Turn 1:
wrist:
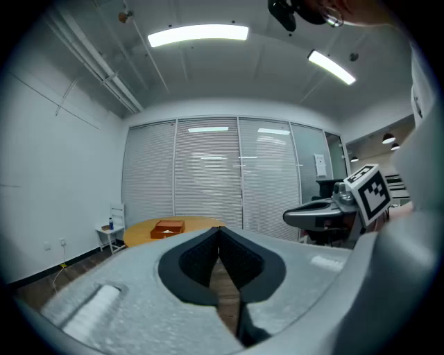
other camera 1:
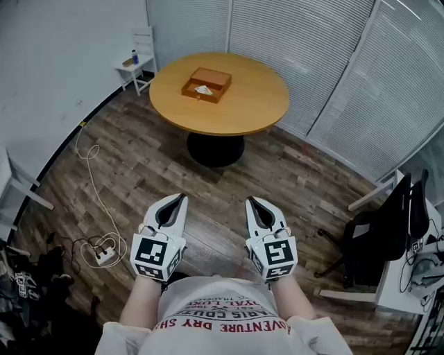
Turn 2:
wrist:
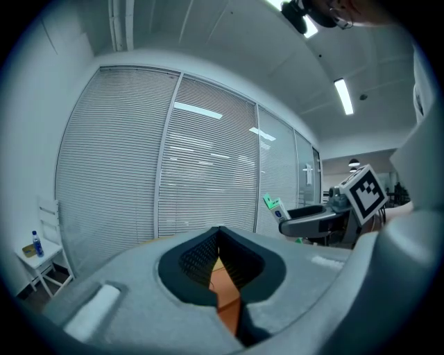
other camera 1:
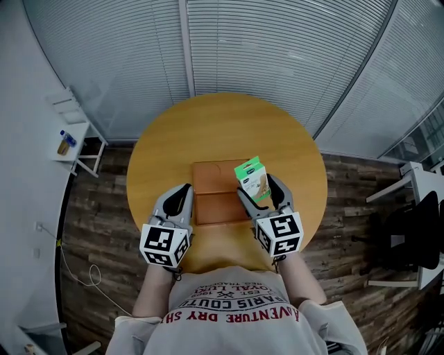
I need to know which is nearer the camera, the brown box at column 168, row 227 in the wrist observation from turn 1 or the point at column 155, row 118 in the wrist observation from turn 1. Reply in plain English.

Closer: the brown box at column 168, row 227 in the wrist observation from turn 1

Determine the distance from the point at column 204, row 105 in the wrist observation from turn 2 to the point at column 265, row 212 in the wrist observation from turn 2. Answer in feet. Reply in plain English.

~5.0 feet

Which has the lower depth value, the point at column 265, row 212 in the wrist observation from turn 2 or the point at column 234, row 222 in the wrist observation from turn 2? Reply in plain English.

The point at column 234, row 222 in the wrist observation from turn 2 is nearer the lens.

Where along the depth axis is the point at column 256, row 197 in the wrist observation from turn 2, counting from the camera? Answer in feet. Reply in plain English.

It's roughly 4.2 feet from the lens.

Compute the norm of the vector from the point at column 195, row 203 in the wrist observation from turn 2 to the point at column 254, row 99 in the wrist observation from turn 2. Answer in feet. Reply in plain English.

approx 5.5 feet

